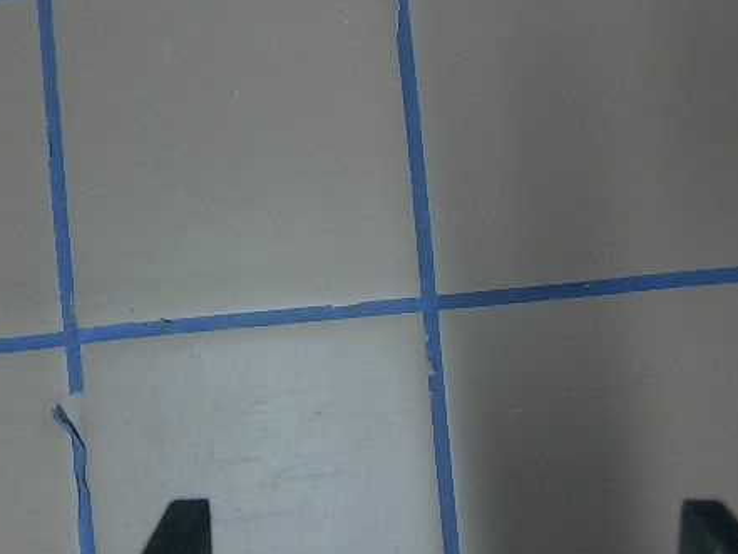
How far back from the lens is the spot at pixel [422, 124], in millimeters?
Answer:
The depth is 503 mm.
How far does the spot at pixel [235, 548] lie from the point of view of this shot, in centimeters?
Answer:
Estimated at 52.3 cm.
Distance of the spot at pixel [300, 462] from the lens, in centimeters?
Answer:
Somewhere near 51.8 cm.
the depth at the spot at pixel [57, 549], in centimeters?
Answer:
Approximately 53.3 cm.
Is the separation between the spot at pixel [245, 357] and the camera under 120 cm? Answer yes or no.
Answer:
Yes
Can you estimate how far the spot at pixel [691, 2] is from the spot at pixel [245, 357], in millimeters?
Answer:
Somewhere around 371 mm.
